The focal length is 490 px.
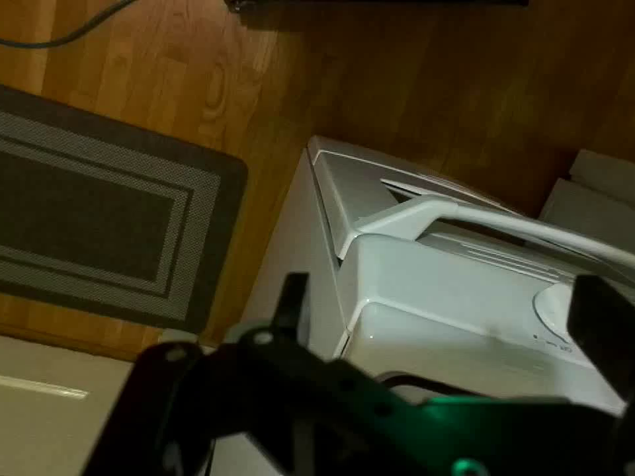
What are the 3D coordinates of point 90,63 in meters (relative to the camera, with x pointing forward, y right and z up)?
(1.125, -0.507, 0.392)

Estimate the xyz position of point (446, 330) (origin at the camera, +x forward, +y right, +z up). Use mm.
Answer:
(354, 95, -68)

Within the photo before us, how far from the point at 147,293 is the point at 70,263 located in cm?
20.5

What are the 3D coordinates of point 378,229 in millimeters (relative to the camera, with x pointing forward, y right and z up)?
(436, 55, 7)

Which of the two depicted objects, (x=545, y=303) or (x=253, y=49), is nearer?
(x=545, y=303)

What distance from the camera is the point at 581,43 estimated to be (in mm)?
1111

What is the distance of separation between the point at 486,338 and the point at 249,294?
1.030m

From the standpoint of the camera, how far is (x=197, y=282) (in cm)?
134.3

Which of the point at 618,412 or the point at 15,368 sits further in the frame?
the point at 15,368

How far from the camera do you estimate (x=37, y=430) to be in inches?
46.14

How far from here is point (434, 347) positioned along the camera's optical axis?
0.343 m

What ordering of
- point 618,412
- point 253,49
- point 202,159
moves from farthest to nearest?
point 202,159 → point 253,49 → point 618,412

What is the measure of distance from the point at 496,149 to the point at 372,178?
0.611m

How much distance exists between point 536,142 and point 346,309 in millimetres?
1022

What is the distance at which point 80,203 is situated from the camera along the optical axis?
1252 millimetres

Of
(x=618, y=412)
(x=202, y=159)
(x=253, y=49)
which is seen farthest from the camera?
(x=202, y=159)

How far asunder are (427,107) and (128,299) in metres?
0.936

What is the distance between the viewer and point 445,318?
35.9cm

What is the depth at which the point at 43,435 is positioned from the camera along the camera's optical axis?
1166 mm

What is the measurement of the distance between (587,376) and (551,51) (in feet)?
3.236

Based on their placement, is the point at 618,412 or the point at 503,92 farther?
the point at 503,92

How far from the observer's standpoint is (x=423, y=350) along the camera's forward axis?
341 millimetres

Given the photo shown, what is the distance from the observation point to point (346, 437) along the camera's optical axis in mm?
83
